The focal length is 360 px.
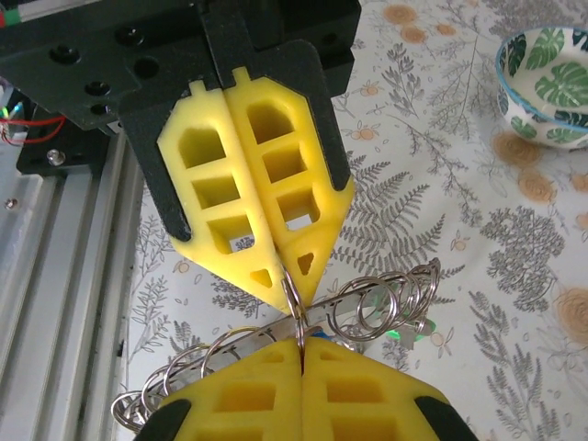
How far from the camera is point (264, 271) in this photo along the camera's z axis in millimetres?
98

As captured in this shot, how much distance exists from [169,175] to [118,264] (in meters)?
0.206

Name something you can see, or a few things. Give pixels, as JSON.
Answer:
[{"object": "green key", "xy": [405, 332]}]

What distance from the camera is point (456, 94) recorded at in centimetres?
34.5

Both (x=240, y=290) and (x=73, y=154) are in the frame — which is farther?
(x=73, y=154)

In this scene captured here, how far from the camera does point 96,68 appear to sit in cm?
9.4

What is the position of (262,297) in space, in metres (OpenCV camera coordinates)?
(-0.009, 0.021, 0.097)

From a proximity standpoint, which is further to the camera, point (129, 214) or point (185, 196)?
point (129, 214)

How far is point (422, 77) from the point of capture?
1.173 ft

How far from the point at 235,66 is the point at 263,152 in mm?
22

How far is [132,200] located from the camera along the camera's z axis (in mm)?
295

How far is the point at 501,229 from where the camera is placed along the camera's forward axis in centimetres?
27.1

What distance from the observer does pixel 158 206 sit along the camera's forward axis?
0.090m

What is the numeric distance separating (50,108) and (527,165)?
13.09 inches

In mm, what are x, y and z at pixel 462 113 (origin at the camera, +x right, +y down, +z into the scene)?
(155, -100, 332)

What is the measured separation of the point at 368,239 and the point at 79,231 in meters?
0.223

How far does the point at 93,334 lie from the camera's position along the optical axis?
24.0 centimetres

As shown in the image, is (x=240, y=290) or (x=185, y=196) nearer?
(x=185, y=196)
